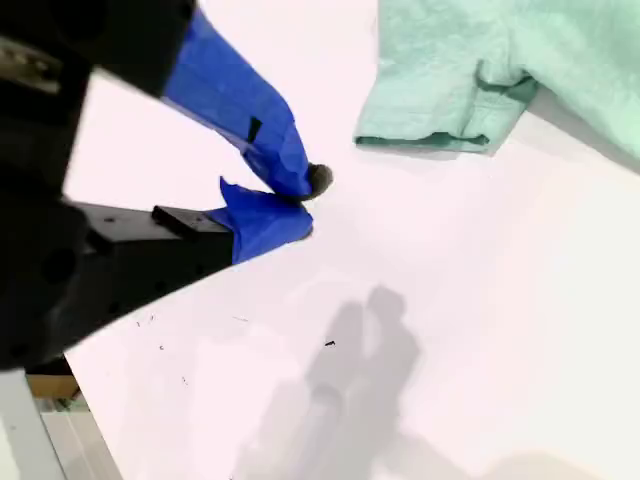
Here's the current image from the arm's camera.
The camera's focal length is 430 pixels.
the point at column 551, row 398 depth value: 14.0 cm
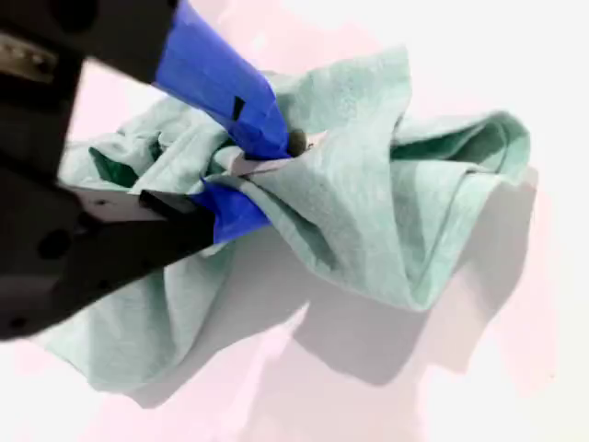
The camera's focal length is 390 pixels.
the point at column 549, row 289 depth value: 12.2 cm
